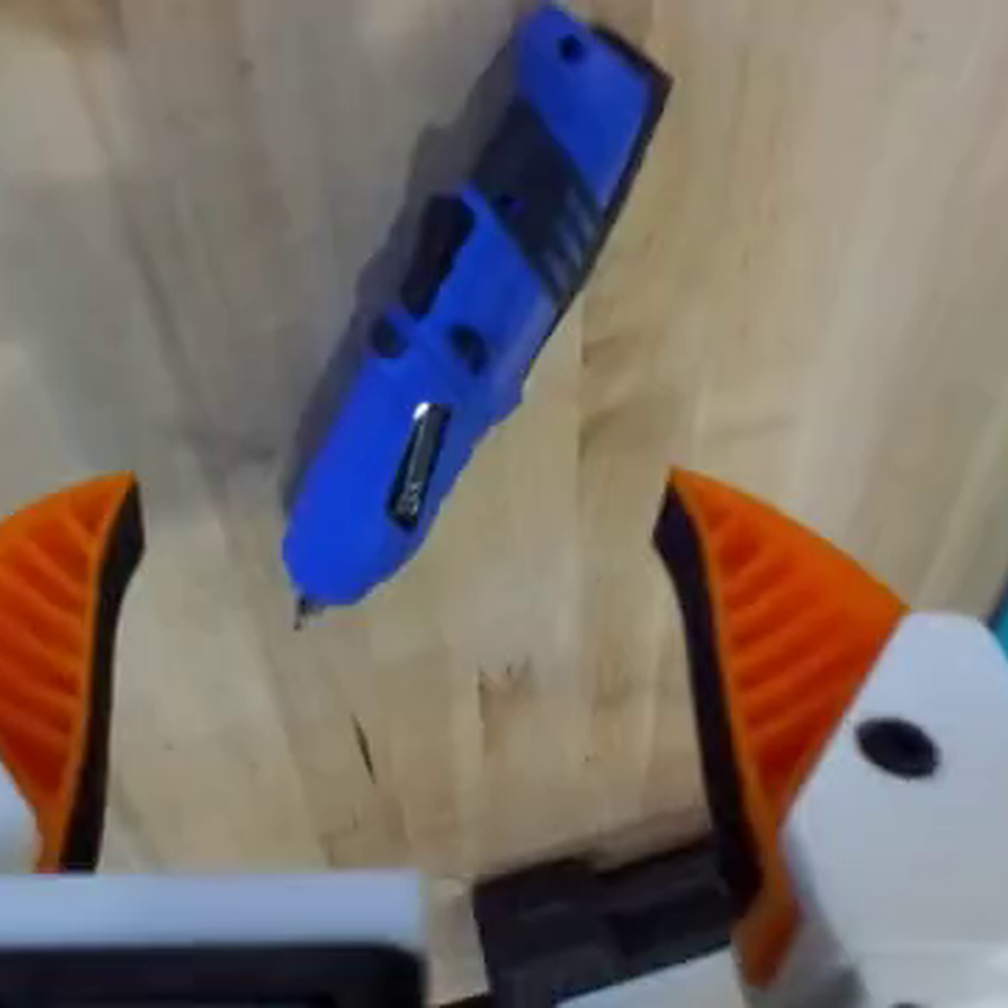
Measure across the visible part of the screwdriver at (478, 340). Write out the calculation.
Actual size ≈ 4.6 cm
Endpoints: (393, 298), (531, 367)
Size in pixels = √((531 − 393)² + (367 − 298)²) = 154 px
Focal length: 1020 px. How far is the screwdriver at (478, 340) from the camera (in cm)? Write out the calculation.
Depth = focal length × actual size ÷ size in pixels = 1020 × 4.6 ÷ 154 = 30.5 cm
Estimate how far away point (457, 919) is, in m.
0.64
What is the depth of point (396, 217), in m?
0.31
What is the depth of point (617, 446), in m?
0.40
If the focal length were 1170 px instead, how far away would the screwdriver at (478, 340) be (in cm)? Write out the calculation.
Depth = focal length × actual size ÷ size in pixels = 1170 × 4.6 ÷ 154 = 34.9 cm
